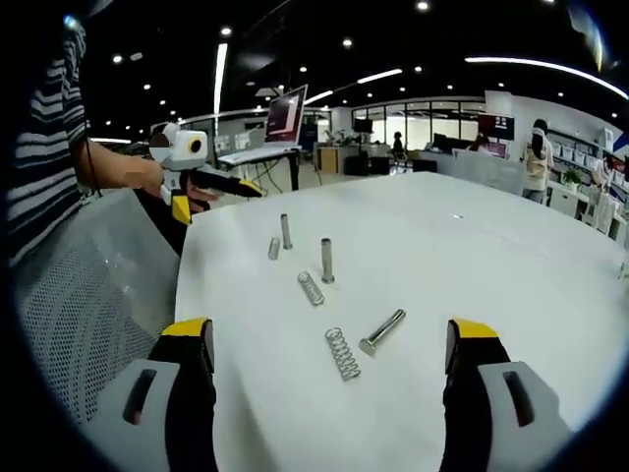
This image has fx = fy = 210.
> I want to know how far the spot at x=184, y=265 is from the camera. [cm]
30.8 centimetres
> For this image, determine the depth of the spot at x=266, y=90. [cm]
438.0 centimetres
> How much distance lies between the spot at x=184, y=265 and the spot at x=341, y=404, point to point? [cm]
33.0 centimetres
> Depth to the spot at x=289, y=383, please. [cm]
13.6 centimetres
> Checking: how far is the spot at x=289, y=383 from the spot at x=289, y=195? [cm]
62.1 centimetres
